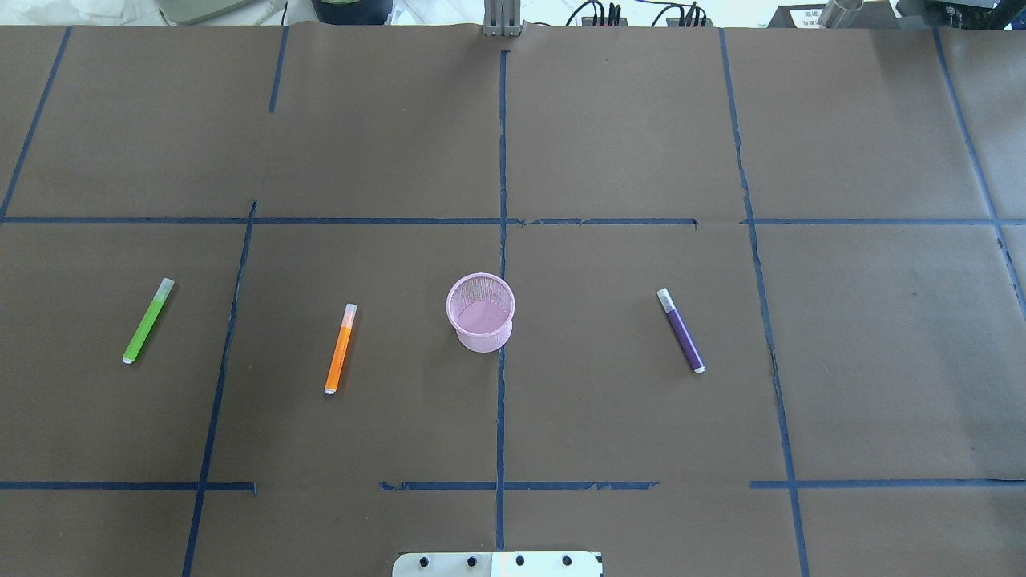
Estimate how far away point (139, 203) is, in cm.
89.9
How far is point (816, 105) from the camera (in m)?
0.981
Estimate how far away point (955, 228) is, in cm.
90.0
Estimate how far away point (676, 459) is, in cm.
77.1
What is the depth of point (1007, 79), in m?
1.010
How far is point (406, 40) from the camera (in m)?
1.027
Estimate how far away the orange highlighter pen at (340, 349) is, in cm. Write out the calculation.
Edge pixels: (328, 394), (352, 304)
True span ≈ 13.6 cm
Span in pixels = √((352 − 328)² + (394 − 304)²) = 93 px
Focal length ≈ 560 px
Distance = focal length × true span ÷ span in pixels = 560 × 13.6 ÷ 93 = 81.9 cm
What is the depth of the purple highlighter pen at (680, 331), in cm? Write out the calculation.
Edge pixels: (660, 289), (700, 373)
True span ≈ 13.6 cm
Span in pixels = √((700 − 660)² + (373 − 289)²) = 93 px
Distance = focal length × true span ÷ span in pixels = 560 × 13.6 ÷ 93 = 81.9 cm
